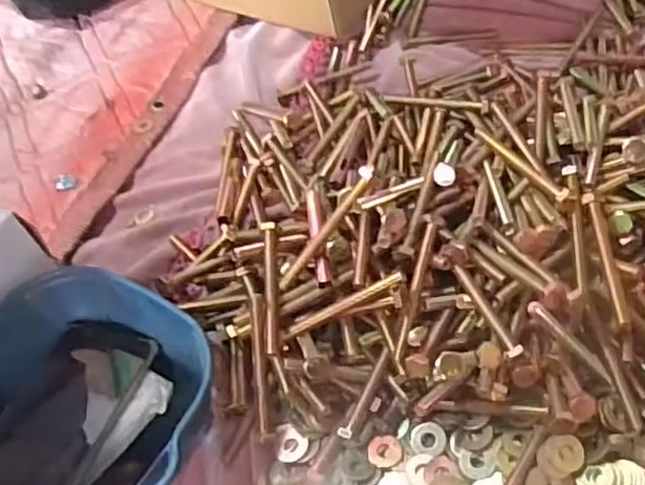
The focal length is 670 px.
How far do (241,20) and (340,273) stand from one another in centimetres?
43.1

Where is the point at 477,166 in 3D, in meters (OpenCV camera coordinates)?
(0.122, -0.059, 0.519)

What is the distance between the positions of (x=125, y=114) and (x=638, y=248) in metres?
0.524

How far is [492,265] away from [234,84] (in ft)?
1.277

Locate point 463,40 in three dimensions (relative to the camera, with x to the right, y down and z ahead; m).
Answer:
(0.158, -0.221, 0.747)

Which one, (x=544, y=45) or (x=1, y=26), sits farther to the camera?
(x=1, y=26)

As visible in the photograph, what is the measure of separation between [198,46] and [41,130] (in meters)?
0.187

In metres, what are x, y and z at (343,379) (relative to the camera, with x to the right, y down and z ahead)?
(0.016, 0.097, 0.468)

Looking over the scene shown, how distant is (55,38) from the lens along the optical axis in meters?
0.826

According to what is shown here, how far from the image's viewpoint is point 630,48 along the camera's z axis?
669mm

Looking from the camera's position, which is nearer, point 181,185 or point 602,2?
point 181,185

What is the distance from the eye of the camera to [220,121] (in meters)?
0.704

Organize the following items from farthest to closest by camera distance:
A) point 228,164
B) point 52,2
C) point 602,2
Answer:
1. point 52,2
2. point 602,2
3. point 228,164

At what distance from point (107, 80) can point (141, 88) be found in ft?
0.120

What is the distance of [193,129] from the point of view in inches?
27.61

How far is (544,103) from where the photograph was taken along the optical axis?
1.770ft

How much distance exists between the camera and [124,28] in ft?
2.662

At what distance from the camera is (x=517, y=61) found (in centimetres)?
68.6

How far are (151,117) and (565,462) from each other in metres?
0.531

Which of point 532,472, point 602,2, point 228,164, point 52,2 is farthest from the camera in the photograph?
point 52,2

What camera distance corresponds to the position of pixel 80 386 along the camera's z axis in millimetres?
640

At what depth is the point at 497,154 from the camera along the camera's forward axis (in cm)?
51.4

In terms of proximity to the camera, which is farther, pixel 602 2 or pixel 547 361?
pixel 602 2
